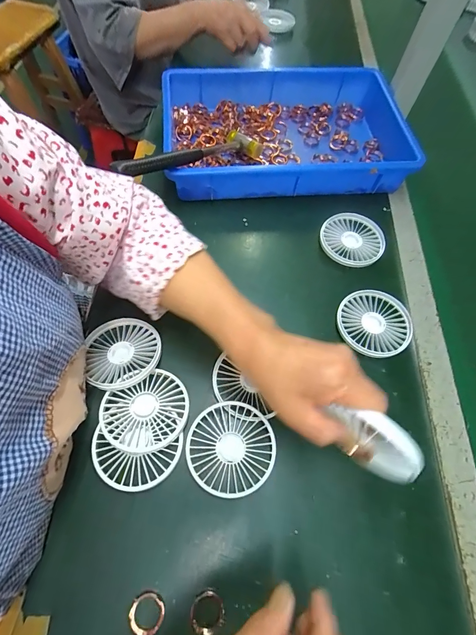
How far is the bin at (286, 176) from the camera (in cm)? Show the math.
Edges: (162, 147), (420, 147)
Actual span across the line of sight ≈ 41.6 cm
Span in pixels = 420 - 162 = 258 px
Focal length ≈ 320 px
Distance from the camera = focal length * actual span / span in pixels = 320 * 41.6 / 258 = 51.6 cm
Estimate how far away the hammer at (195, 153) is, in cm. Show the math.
Edges: (109, 167), (262, 145)
Actual span across the line of sight ≈ 21.4 cm
Span in pixels = sqrt((262 - 109)^2 + (167 - 145)^2) = 155 px
Distance from the camera = focal length * actual span / span in pixels = 320 * 21.4 / 155 = 44.2 cm
